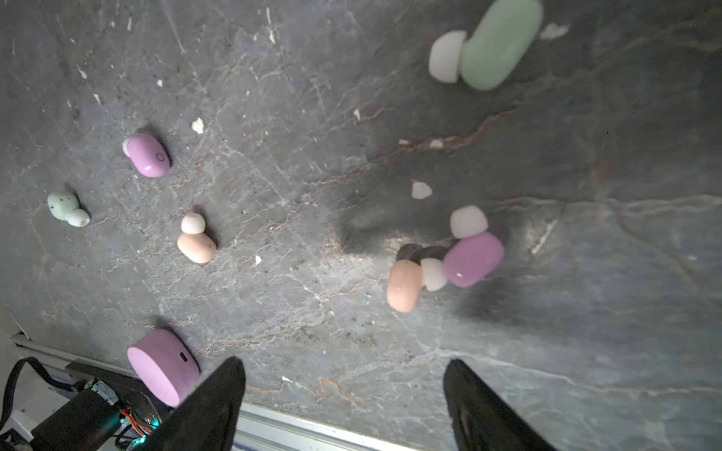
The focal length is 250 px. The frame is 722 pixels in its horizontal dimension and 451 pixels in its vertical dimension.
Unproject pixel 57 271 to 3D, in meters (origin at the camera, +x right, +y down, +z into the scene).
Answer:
(-0.299, 0.044, 0.261)

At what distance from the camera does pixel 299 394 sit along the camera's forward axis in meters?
0.181

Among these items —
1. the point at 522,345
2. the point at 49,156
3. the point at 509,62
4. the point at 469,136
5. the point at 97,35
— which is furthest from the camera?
the point at 49,156

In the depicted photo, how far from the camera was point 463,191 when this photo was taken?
0.094m

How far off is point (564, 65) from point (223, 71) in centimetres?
12.5

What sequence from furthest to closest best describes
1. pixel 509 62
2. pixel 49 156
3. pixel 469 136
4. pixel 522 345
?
pixel 49 156 > pixel 522 345 > pixel 469 136 > pixel 509 62

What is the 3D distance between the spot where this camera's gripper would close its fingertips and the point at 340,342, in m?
0.054

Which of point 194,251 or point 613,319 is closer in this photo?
point 613,319

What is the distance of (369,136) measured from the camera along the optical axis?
0.325 ft

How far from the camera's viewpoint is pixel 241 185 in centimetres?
13.1

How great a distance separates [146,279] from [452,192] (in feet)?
0.751

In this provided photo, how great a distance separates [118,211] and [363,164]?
0.186 m

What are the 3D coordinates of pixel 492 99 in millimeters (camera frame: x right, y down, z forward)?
(47, -38, 81)

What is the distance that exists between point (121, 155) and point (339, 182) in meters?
0.146

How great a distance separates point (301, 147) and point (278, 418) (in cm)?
20.4

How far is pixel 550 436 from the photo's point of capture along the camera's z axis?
11.9cm

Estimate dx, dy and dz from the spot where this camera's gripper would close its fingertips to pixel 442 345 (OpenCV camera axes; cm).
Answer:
(4.8, 0.4, 2.8)

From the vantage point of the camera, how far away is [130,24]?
12.0 cm

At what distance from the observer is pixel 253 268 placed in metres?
0.151

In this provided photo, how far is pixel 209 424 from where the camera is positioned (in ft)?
0.245

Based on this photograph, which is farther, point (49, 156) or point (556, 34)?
point (49, 156)

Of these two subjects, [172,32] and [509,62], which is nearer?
[509,62]

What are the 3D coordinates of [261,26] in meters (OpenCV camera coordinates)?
(-0.033, -0.073, 0.099)

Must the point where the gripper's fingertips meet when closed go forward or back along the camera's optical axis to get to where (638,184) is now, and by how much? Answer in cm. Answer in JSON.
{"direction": "back", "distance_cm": 1.8}

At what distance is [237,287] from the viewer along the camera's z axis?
6.41 inches

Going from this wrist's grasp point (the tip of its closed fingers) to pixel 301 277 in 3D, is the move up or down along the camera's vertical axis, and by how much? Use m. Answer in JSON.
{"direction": "up", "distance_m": 0.024}

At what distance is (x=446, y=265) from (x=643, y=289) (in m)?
0.063
